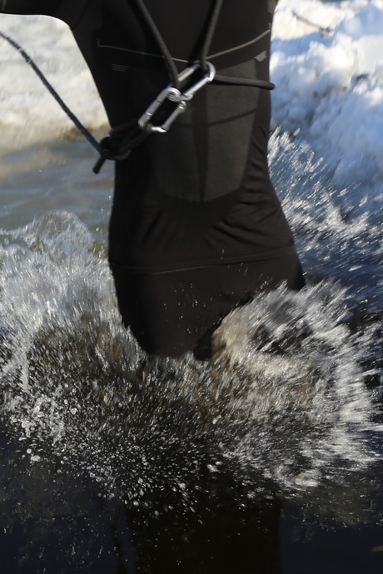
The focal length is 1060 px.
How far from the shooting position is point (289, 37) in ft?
18.9

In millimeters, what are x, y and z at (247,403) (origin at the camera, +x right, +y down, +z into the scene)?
(172, 359, 3282)

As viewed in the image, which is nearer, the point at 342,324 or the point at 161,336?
the point at 161,336

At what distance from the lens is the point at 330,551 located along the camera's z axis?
2.67 meters

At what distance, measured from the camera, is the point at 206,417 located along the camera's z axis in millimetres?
3244

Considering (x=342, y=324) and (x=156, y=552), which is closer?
(x=156, y=552)

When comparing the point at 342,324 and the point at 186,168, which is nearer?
the point at 186,168

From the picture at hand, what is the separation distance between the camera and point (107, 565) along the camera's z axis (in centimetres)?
269

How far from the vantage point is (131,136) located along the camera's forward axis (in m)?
2.95

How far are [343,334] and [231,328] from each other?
0.43 metres

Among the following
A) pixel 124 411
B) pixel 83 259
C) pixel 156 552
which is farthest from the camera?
pixel 83 259

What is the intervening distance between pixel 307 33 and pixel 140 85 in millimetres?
3007

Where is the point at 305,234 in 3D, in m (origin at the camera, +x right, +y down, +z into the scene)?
(0.46, -0.21, 4.29)

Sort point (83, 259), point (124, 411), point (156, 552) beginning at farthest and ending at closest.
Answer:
point (83, 259) → point (124, 411) → point (156, 552)

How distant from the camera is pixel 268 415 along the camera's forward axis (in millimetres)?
3213

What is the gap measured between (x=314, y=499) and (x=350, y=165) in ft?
6.83

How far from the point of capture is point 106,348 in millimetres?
3632

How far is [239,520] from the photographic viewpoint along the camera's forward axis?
9.15 feet

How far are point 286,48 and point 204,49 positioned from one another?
9.09 feet

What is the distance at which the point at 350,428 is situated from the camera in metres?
3.12

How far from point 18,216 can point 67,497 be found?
2.00 metres

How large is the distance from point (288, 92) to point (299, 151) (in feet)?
1.66

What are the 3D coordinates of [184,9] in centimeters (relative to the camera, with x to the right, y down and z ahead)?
(-2, -77, 292)
